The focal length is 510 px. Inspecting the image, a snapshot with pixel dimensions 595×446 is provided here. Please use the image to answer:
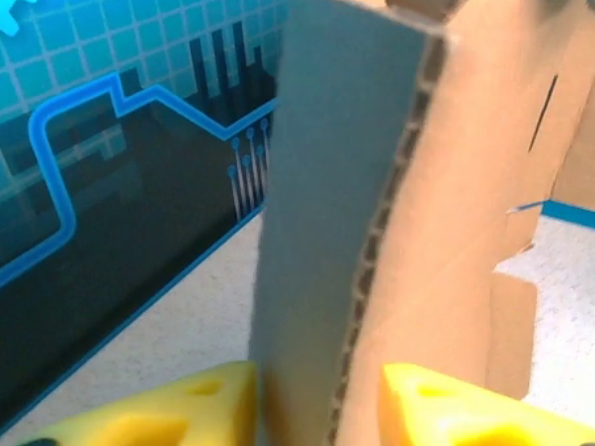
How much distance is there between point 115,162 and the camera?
0.59 metres

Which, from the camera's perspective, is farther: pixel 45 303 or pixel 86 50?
pixel 45 303

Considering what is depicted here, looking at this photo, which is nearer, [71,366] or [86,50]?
[86,50]

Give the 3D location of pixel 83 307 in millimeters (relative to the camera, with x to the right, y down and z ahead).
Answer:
(-251, 99, 611)

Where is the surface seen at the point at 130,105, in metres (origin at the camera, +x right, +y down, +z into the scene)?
(-0.191, -0.135, 0.588)

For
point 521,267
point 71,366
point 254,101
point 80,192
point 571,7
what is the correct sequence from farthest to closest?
point 254,101
point 521,267
point 71,366
point 80,192
point 571,7

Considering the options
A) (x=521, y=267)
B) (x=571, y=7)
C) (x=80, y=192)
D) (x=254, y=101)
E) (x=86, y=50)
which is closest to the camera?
(x=571, y=7)

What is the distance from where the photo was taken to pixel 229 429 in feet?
0.23

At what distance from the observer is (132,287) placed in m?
0.67

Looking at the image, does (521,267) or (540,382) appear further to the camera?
(521,267)

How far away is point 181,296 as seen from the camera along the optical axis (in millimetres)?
692

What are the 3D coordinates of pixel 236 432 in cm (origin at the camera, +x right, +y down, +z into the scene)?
(-0.9, 3.0, 7.4)

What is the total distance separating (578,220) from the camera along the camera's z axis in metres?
0.78

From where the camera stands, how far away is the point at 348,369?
75mm

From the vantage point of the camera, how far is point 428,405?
0.240ft

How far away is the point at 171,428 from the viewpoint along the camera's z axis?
72 mm

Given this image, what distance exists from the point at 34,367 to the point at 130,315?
13.3 cm

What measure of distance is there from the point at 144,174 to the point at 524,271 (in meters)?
0.52

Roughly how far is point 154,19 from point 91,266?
29.6cm

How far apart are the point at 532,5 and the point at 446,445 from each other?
0.765 feet

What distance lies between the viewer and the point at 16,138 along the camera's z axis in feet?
1.59

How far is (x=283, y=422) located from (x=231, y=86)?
2.235 ft
